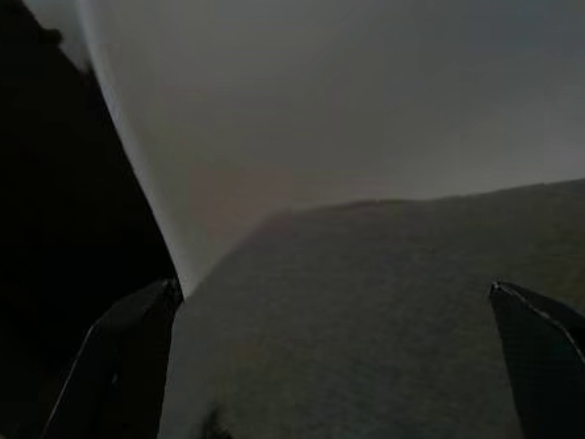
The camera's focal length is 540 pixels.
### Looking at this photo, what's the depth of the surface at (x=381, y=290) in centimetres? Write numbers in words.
Twenty-five centimetres.

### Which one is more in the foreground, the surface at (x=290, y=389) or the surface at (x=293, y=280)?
The surface at (x=290, y=389).

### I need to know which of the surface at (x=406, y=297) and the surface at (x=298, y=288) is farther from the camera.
The surface at (x=298, y=288).

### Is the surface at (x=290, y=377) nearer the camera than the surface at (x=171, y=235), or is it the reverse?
The surface at (x=290, y=377).

